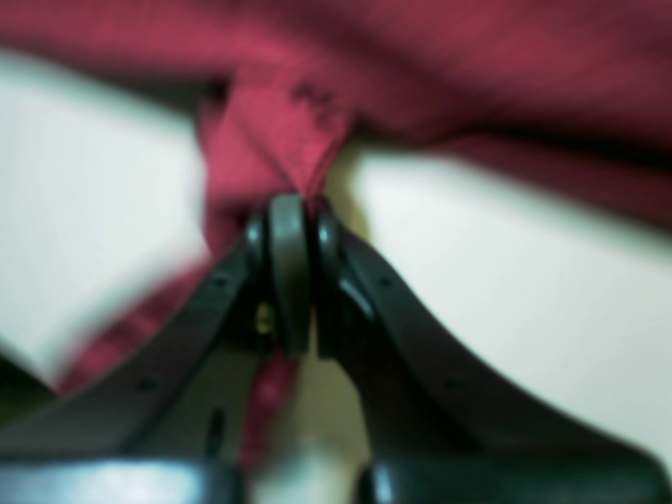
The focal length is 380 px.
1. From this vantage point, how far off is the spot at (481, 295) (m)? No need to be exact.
0.15 meters
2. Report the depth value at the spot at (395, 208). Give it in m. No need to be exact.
0.16 meters
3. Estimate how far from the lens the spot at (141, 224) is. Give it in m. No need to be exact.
0.18 meters
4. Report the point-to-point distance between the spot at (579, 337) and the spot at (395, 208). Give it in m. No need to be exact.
0.08 meters
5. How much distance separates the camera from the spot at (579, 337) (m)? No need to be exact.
0.14 meters
